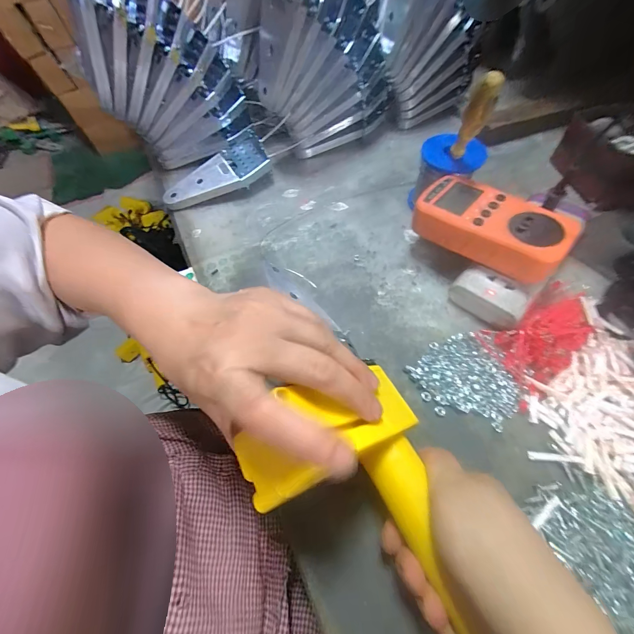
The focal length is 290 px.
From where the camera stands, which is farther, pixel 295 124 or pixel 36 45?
pixel 36 45

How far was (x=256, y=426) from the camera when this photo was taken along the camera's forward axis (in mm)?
113

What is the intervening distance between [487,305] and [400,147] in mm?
284

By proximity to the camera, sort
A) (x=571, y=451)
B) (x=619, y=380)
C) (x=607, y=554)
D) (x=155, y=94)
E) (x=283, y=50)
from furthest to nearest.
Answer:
(x=155, y=94), (x=283, y=50), (x=619, y=380), (x=571, y=451), (x=607, y=554)

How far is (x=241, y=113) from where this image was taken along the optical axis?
0.402m

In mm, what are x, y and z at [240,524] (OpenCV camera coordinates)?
(-78, 212, 300)

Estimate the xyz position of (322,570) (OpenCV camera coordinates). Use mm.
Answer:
(3, 162, 187)

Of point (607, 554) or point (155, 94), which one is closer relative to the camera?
point (607, 554)

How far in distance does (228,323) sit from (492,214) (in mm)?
245

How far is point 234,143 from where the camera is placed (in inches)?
15.58

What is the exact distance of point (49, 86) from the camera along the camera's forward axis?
1.430 metres

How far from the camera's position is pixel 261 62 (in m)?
0.346

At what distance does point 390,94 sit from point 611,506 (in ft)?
1.611

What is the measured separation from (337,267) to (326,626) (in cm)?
27.4

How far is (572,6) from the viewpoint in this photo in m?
0.440

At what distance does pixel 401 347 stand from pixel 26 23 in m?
2.062

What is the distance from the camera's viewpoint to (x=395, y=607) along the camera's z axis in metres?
0.177

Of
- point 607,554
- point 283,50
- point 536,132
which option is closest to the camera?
point 607,554

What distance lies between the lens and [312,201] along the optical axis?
36.8cm

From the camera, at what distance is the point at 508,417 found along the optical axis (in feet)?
0.756

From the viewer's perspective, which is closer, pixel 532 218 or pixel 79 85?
pixel 532 218

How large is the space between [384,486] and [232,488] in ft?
0.692

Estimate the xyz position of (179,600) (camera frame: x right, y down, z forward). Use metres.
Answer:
(-0.107, 0.219, 0.227)
